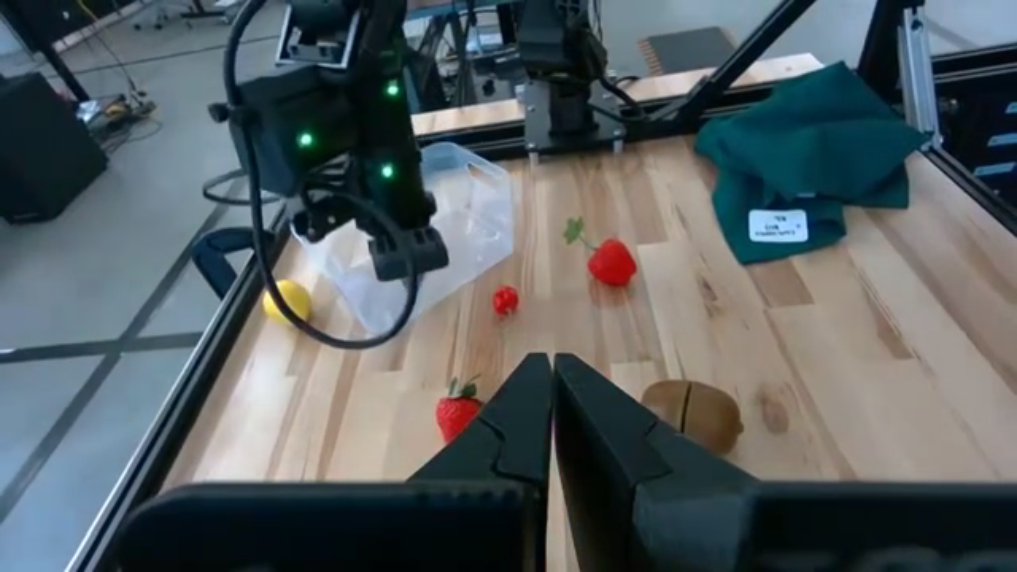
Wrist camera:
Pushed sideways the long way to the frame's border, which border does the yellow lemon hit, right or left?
Right.
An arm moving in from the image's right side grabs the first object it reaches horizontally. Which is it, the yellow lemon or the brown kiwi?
The brown kiwi.
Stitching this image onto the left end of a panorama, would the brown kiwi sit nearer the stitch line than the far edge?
Yes.
